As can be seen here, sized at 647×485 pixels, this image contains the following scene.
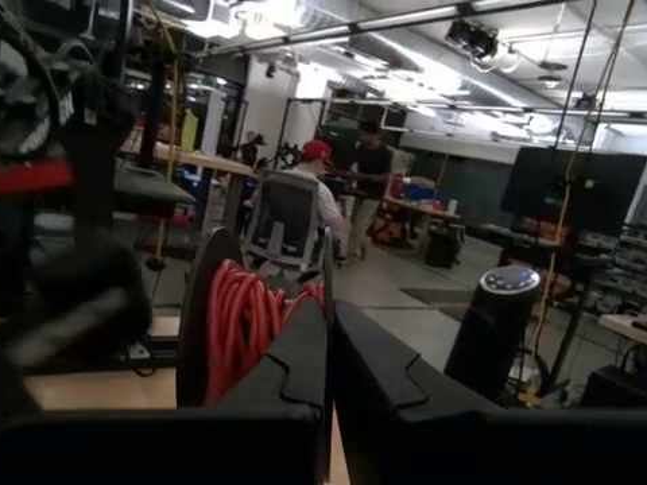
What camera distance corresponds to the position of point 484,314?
3.401 feet

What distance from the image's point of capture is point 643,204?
16.849ft

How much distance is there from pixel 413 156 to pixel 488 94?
45.13 inches

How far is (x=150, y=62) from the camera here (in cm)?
127.3

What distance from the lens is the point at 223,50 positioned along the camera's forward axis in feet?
17.42

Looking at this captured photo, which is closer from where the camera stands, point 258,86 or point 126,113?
point 126,113

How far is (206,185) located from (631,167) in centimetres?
269.3

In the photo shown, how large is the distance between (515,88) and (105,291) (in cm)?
605.7

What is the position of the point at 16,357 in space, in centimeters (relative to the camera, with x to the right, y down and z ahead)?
(-11.5, 4.3, 15.3)

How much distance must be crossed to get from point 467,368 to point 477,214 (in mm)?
4908

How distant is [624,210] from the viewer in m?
2.35

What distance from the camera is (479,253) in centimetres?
627.8

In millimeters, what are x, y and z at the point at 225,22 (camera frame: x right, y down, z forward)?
(-1152, -2585, 5046)

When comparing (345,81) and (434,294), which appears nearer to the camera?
(434,294)

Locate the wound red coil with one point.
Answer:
[254, 324]

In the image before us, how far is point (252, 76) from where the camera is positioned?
5.42 meters

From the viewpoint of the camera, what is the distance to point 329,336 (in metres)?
0.09

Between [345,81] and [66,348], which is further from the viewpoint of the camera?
[345,81]
